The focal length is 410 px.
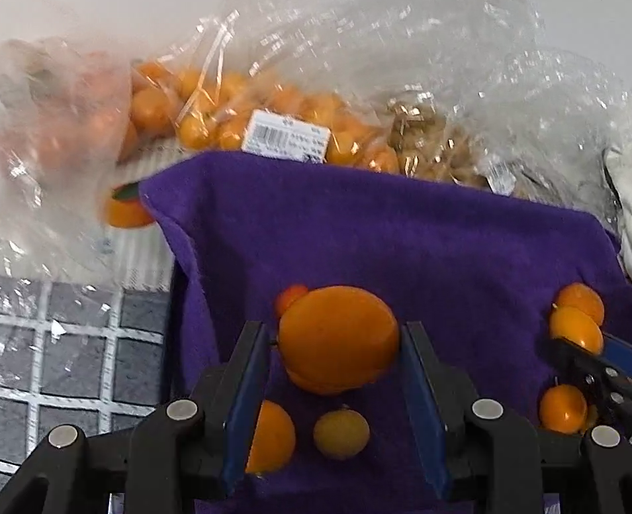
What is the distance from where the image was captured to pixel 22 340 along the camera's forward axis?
0.170 m

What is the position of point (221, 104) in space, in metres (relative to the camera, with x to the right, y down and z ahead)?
(-0.068, -0.107, 0.268)

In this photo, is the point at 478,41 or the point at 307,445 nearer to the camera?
the point at 307,445

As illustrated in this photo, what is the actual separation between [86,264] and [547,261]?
1.083 ft

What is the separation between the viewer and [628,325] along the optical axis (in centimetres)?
24.7

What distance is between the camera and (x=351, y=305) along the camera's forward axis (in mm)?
118

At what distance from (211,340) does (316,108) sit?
0.615ft

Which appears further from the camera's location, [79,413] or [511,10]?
[511,10]

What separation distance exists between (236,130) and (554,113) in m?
0.299

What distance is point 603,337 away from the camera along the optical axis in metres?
0.208

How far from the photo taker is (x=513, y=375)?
0.228 meters

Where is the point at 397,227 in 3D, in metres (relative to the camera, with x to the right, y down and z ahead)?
(0.055, -0.020, 0.271)

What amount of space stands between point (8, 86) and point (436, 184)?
286 millimetres

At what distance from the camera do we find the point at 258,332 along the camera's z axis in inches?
4.39

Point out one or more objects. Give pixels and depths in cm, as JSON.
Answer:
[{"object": "purple towel", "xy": [406, 246], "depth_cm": 26.9}, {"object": "yellowish fruit", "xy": [341, 432], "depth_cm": 17.1}]

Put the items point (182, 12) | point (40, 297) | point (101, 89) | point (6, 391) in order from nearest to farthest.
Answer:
point (6, 391), point (40, 297), point (101, 89), point (182, 12)

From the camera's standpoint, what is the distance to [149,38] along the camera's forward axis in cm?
28.4

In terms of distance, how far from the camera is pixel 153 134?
0.904ft
